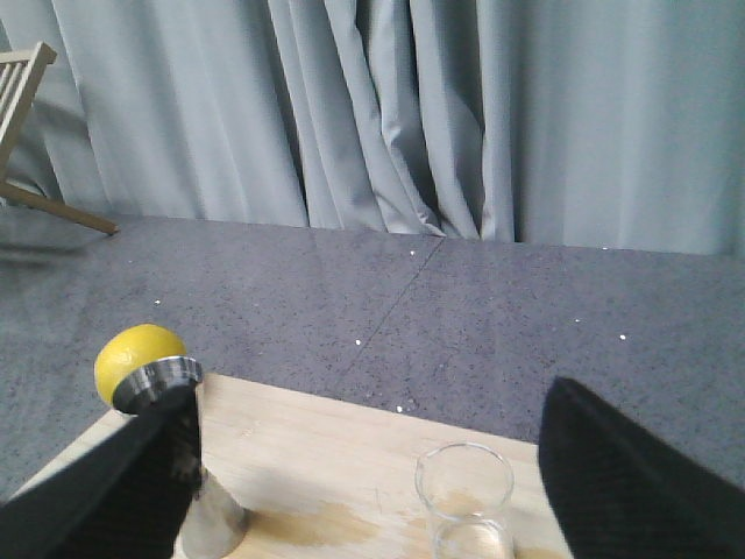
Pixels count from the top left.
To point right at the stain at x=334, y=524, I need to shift 24 mm to the left and 195 mm down.
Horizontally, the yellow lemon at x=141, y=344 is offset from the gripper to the left.
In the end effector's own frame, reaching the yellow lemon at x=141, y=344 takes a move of 175 mm to the left, 137 mm down and 291 mm forward.
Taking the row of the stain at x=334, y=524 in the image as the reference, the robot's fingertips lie above it.
